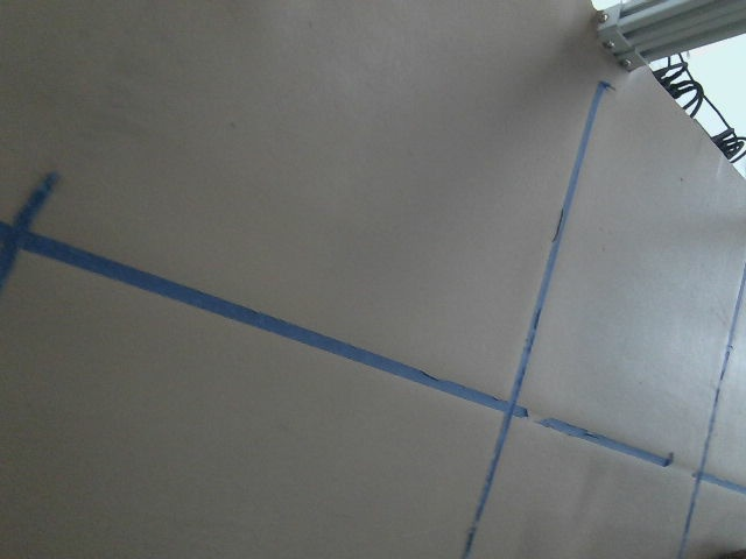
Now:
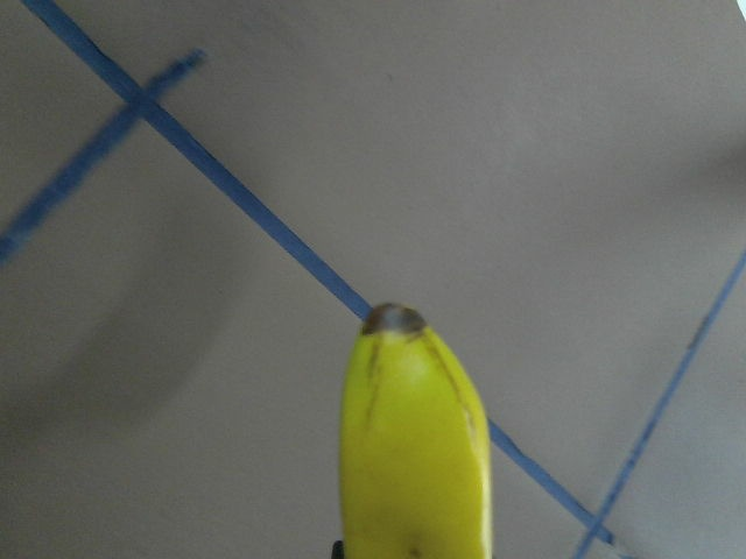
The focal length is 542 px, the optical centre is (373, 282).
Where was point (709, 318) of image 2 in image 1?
[563, 210]
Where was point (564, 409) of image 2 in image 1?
[467, 332]
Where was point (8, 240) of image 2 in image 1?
out of view
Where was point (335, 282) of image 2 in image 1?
[240, 313]
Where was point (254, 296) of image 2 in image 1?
[175, 354]
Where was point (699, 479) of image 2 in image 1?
[591, 339]
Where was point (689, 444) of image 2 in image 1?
[575, 316]
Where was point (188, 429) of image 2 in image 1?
[163, 480]
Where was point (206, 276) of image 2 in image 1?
[127, 355]
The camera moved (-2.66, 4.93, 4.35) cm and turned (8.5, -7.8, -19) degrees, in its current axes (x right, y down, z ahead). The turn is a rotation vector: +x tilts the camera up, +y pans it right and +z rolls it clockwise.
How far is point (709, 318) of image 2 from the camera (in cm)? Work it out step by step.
Same point in image 1: (563, 210)
Lens distortion: small
With the camera's turn undone = (563, 210) rotated by (-8.5, 7.8, 19) degrees = (650, 370)
Shift in x = 650 - 709 = -59 px
Pixels from centre = 650 - 373 = 277 px
Depth = (focal length * move right - pixels from centre * move ahead) / shift = (542 * (-2.66) - 277 * 4.35) / (-59) = (-1441.72 - 1204.95) / (-59) = -2646.67 / (-59) = 44.9 cm
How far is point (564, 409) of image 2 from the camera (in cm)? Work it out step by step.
Same point in image 1: (467, 332)
Lens distortion: small
With the camera's turn undone = (467, 332) rotated by (-8.5, 7.8, 19) degrees = (511, 459)
Shift in x = 511 - 564 = -53 px
Pixels from centre = 511 - 373 = 138 px
Depth = (focal length * move right - pixels from centre * move ahead) / shift = (542 * (-2.66) - 138 * 4.35) / (-53) = (-1441.72 - 600.3) / (-53) = -2042.02 / (-53) = 38.5 cm
